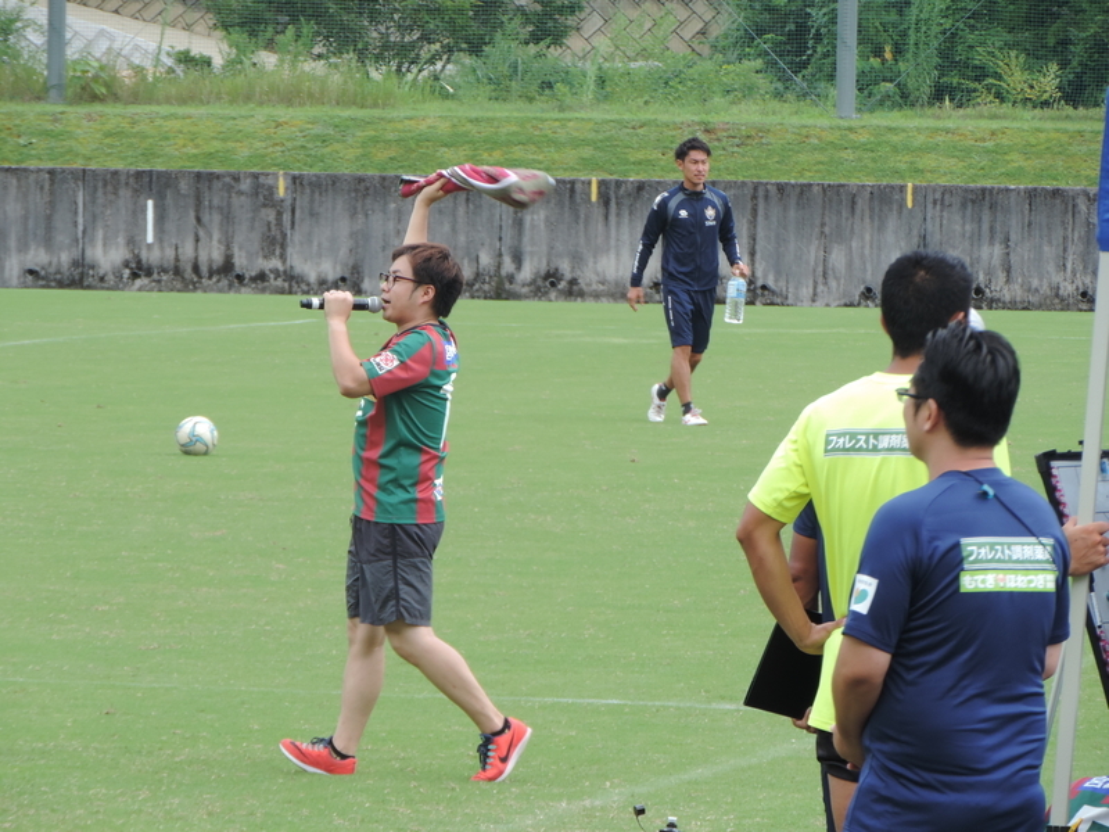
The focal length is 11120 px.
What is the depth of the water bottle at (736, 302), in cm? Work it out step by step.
Endpoints: (737, 276), (733, 323)
Actual size: about 28.3 cm
Apparent size = sqrt((737 - 733)^2 + (323 - 276)^2) = 47 px
Distance from the camera = focal length * actual size / apparent size = 11120 * 28.3 / 47 = 6695.7 cm
